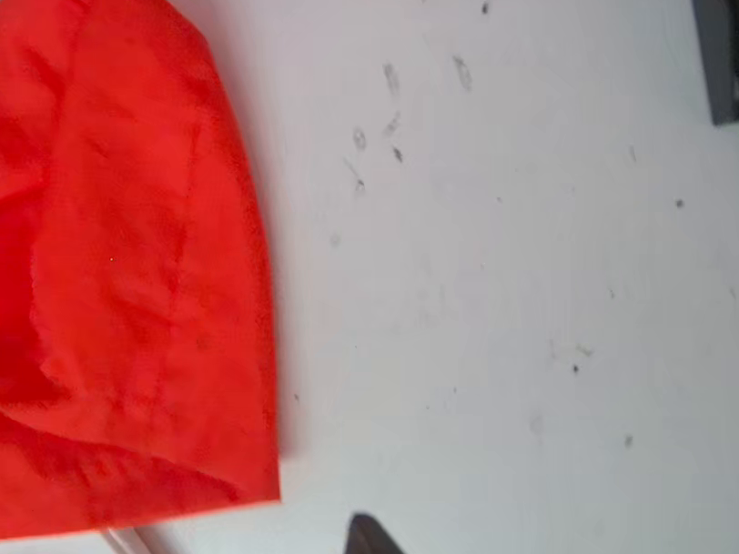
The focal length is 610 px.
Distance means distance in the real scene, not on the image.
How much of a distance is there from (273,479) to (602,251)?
14.2 centimetres

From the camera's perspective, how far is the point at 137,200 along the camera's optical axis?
236 mm

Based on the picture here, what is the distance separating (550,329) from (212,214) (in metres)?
0.126

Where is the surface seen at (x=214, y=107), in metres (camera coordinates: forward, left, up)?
(0.239, 0.062, 0.064)

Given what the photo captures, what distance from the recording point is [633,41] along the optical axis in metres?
0.231

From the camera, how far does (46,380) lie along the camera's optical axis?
23.4cm

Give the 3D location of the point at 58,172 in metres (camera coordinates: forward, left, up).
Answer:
(0.225, 0.125, 0.039)

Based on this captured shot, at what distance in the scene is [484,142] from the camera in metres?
0.239

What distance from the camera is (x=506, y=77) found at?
9.28 inches

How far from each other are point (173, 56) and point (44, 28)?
5.9cm

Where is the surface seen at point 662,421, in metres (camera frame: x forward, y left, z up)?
(0.243, -0.088, -0.041)

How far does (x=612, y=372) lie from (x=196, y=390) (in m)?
0.146

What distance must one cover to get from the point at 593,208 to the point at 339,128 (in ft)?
0.291

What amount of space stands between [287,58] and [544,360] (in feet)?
0.455

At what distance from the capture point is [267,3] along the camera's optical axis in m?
0.241

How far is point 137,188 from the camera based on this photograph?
23.5 cm

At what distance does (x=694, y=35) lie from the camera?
229 millimetres

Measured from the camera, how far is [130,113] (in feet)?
0.763
